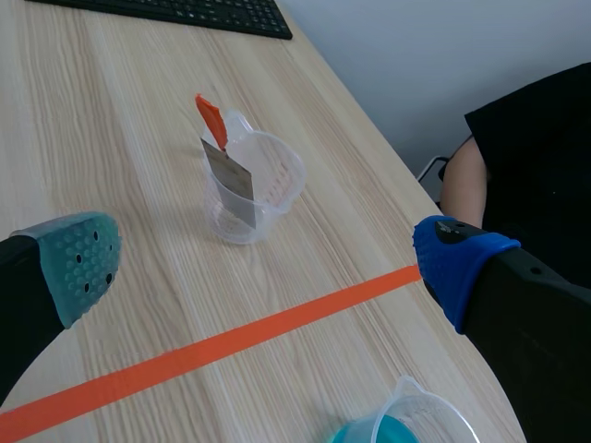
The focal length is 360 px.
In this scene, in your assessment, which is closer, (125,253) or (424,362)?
(125,253)

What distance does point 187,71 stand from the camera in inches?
20.08

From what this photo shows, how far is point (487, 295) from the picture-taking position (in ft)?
0.28

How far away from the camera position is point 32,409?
23.7 centimetres

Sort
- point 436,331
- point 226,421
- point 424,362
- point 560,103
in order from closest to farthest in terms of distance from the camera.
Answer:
point 226,421 → point 424,362 → point 436,331 → point 560,103

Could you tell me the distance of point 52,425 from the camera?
23.6 centimetres

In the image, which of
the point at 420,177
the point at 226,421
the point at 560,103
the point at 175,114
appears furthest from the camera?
the point at 420,177

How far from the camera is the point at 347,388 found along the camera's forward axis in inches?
12.83

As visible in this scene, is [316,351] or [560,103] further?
[560,103]

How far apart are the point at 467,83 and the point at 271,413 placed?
31.16 inches

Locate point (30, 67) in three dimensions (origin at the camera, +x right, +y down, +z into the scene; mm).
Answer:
(-309, -174, 407)

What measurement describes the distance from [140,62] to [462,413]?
568 millimetres

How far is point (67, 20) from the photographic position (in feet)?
1.57

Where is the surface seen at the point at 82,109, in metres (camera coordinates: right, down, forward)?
(-0.244, -0.124, 0.400)

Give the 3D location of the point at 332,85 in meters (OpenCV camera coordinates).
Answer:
(0.056, -0.239, 0.641)

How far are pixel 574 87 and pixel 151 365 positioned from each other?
712 millimetres

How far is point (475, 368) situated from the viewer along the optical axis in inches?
15.43

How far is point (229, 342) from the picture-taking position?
31.0 cm

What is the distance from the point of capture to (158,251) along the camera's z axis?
0.34 meters

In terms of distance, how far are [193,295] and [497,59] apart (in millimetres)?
782

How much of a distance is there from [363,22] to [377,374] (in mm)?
703

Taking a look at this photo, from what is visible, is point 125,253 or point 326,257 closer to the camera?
point 125,253

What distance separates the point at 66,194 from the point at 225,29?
1.380 ft
